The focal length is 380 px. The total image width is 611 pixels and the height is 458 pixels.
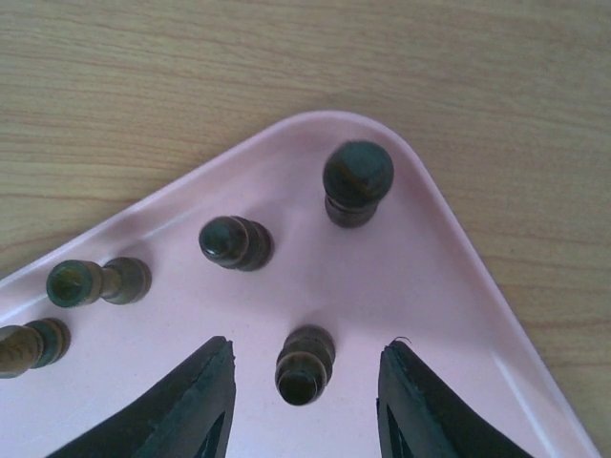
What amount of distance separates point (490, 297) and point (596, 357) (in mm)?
44

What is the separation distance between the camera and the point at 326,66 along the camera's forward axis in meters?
0.137

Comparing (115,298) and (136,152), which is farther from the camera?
(136,152)

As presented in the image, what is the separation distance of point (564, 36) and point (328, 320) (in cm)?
12.9

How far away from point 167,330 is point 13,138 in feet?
0.325

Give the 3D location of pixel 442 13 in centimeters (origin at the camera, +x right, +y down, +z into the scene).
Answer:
(5.0, -7.8, 13.5)

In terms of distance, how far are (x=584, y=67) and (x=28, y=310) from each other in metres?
0.216

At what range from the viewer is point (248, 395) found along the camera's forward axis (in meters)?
0.126

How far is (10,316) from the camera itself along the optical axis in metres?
0.135

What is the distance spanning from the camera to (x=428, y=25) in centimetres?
13.5

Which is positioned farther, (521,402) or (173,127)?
(173,127)

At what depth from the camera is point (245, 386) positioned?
12.6cm

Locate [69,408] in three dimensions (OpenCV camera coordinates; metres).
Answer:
(-0.084, 0.064, 0.131)

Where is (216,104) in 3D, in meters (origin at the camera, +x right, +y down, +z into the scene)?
(-0.034, -0.046, 0.140)

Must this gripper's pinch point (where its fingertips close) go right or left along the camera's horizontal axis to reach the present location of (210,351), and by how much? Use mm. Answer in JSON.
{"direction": "left", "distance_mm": 22}

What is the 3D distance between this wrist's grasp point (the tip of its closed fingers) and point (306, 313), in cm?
3.2

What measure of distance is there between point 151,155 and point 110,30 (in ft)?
0.182

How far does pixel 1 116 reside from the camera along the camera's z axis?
0.148m

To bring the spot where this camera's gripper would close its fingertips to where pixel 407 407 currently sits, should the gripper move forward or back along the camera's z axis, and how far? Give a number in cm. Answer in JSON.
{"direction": "back", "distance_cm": 2.0}

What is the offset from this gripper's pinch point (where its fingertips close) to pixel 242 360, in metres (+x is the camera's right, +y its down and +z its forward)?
(-0.023, 0.011, 0.032)

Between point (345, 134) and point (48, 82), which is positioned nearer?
point (345, 134)

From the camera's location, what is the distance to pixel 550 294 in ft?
0.402

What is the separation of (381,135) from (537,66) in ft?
0.211

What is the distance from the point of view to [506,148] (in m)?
0.128

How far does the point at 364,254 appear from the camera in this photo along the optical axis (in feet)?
0.417
